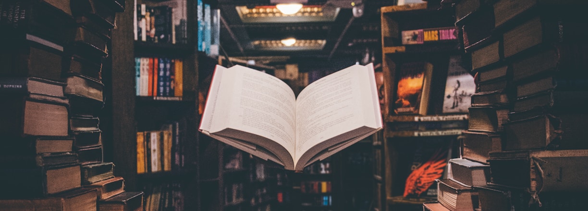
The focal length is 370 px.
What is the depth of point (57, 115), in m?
0.534
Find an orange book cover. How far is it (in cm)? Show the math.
Pixel: (412, 88)
Opposite edges: (407, 113), (419, 62)
Span in the image = √((419 - 407)² + (113 - 62)²) = 52 px
True span ≈ 17.0 cm
Depth = focal length · true span / span in the image = 370 · 17.0 / 52 = 121.0 cm
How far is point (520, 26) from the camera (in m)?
0.528
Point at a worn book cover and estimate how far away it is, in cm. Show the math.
Pixel: (427, 168)
Opposite edges: (413, 197), (440, 139)
Span in the image = √((440 - 413)² + (197 - 139)²) = 64 px
True span ≈ 21.1 cm
Depth = focal length · true span / span in the image = 370 · 21.1 / 64 = 122.0 cm
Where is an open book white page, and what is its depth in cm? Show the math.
Pixel: (289, 117)
Opposite edges: (202, 113), (379, 113)
Span in the image = 379 - 202 = 177 px
True span ≈ 28.8 cm
Depth = focal length · true span / span in the image = 370 · 28.8 / 177 = 60.2 cm
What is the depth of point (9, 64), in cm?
50.6
